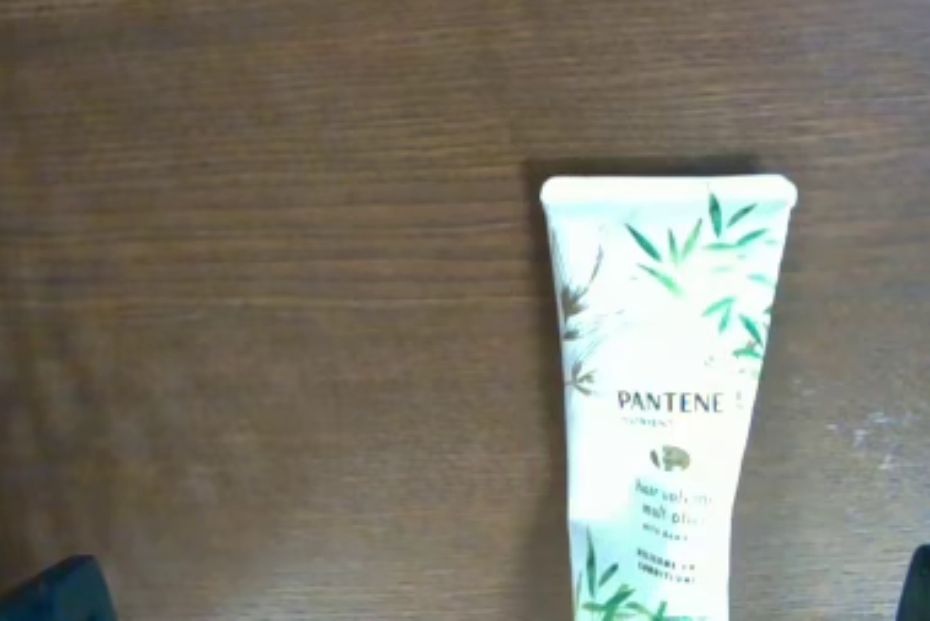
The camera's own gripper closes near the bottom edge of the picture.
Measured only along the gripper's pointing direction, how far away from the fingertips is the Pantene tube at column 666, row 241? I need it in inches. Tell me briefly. Roughly 6.1 inches ahead of the tips.
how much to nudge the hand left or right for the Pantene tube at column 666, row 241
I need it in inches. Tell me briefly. 1.8 inches right, approximately.
